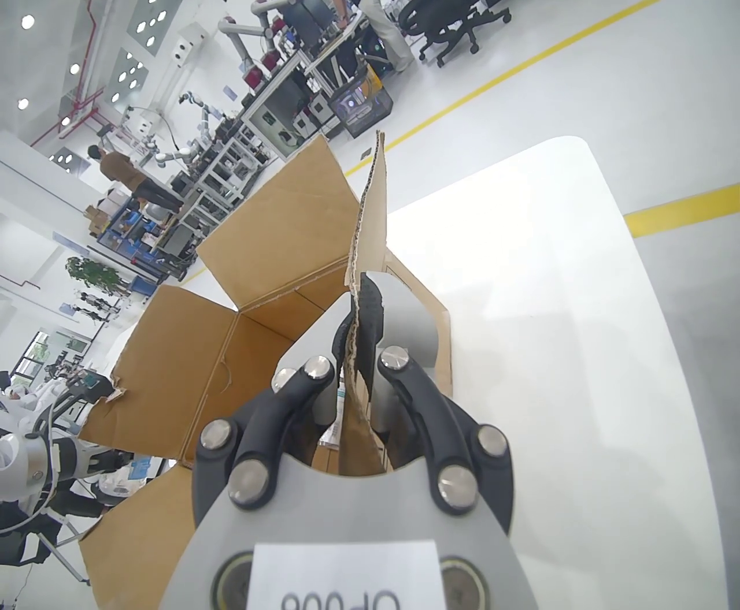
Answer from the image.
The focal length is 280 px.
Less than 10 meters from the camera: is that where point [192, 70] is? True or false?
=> True
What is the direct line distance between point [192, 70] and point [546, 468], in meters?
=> It comes to 7.151 meters.
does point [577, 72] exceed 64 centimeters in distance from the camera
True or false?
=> True
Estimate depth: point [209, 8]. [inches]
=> 165.4 inches.
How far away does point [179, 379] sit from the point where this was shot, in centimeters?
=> I'd say 38.7 centimeters.
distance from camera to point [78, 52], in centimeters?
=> 429.7 centimeters from the camera.
